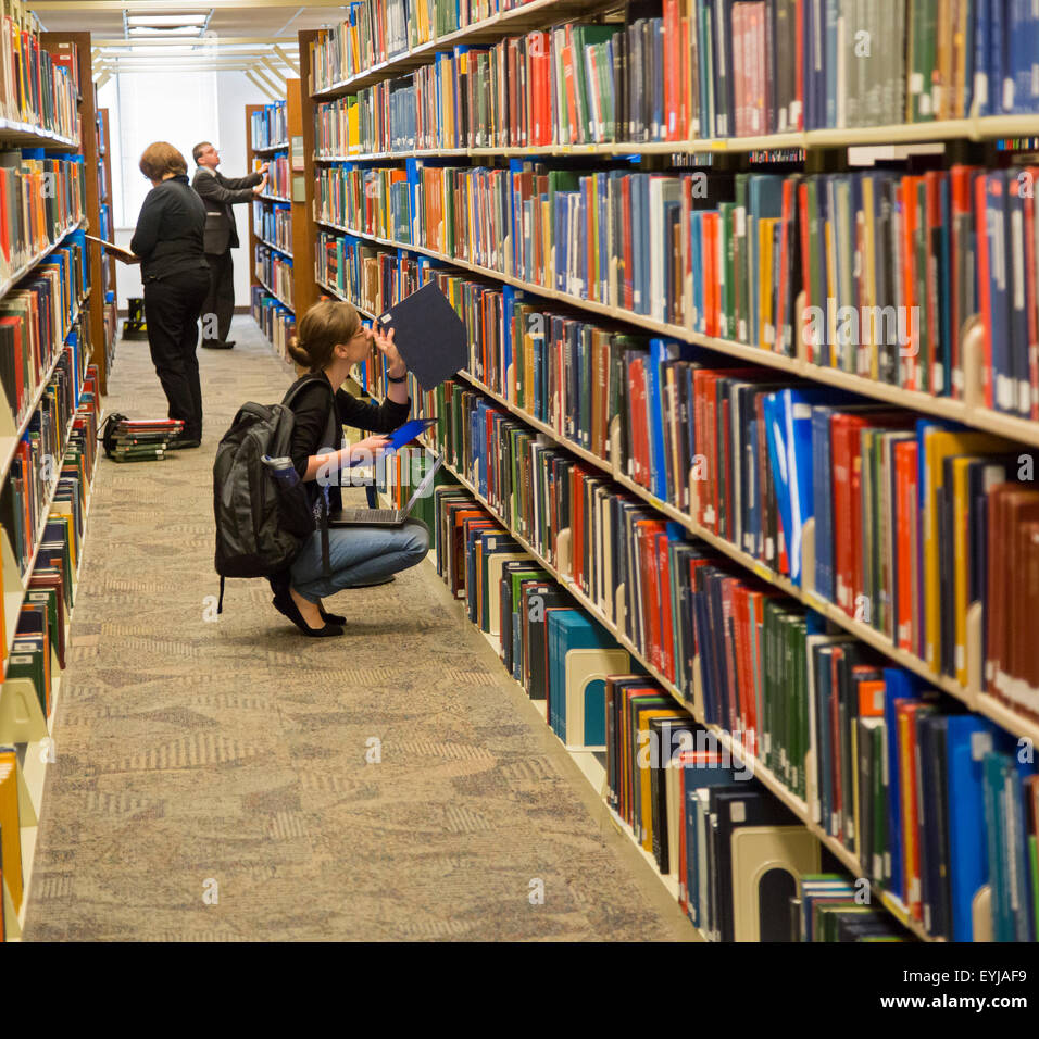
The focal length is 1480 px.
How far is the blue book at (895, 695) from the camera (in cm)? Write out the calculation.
Endpoints: (896, 668), (902, 899)
True span ≈ 33.8 cm
Apparent span = √((902 - 896)² + (899 - 668)²) = 231 px
Depth = focal length × true span / apparent span = 1480 × 33.8 / 231 = 216.6 cm
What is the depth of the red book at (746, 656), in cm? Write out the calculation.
Endpoints: (746, 585), (746, 746)
True span ≈ 29.9 cm
Apparent span = 746 - 585 = 161 px
Depth = focal length × true span / apparent span = 1480 × 29.9 / 161 = 274.9 cm
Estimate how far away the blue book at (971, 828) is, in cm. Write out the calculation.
Endpoints: (970, 715), (970, 940)
True span ≈ 29.9 cm
Apparent span = 940 - 715 = 225 px
Depth = focal length × true span / apparent span = 1480 × 29.9 / 225 = 196.7 cm
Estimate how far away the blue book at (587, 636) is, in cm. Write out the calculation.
Endpoints: (565, 608), (565, 740)
True span ≈ 34.4 cm
Apparent span = 740 - 608 = 132 px
Depth = focal length × true span / apparent span = 1480 × 34.4 / 132 = 385.7 cm
